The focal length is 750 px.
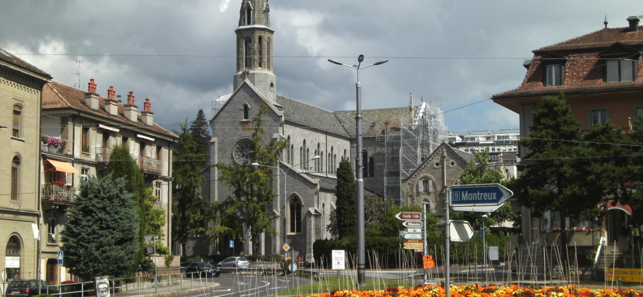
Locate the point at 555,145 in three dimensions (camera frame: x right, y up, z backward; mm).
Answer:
(9499, 129, -30375)

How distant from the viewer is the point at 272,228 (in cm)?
6334

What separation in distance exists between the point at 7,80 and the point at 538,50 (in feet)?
81.9

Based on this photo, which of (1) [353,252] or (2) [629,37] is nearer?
(2) [629,37]

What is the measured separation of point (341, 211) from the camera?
55.6m

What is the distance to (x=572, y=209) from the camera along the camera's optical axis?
29234mm

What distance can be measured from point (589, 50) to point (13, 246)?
92.8 ft

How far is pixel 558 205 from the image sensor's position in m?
29.5

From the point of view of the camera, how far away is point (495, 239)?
195ft

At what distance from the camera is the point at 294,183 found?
6994cm

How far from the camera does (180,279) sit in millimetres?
38594

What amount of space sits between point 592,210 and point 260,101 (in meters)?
46.7

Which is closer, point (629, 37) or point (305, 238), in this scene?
point (629, 37)

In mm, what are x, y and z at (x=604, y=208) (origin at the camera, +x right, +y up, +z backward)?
(11487, -2452, -30344)

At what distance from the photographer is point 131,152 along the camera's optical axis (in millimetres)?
44406

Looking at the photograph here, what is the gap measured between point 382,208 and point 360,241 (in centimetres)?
4726

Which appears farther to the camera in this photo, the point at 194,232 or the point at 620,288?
the point at 194,232

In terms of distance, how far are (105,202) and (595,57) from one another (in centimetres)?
2365

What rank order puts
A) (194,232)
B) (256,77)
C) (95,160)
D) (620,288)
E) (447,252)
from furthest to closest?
(256,77)
(194,232)
(95,160)
(620,288)
(447,252)

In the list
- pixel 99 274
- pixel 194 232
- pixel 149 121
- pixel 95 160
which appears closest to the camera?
pixel 99 274

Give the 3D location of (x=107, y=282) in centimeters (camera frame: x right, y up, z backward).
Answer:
(-790, -497, -2762)

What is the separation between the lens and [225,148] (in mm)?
73062

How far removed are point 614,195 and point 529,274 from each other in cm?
550
